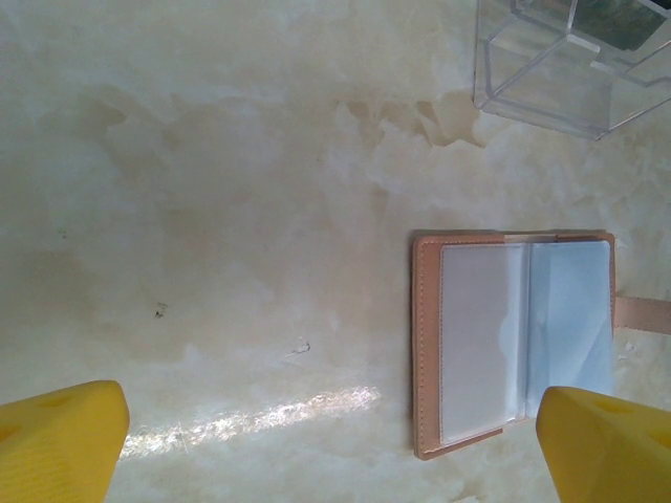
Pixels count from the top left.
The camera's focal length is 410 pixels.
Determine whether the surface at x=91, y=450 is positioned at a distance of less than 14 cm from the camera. Yes.
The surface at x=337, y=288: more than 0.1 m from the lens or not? Yes.
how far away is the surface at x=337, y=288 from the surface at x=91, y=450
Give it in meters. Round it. 0.11 m.
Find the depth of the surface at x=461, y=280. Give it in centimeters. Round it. 20 cm.
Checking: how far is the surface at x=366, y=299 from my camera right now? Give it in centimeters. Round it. 18 cm.
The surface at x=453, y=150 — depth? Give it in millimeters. 199 mm.
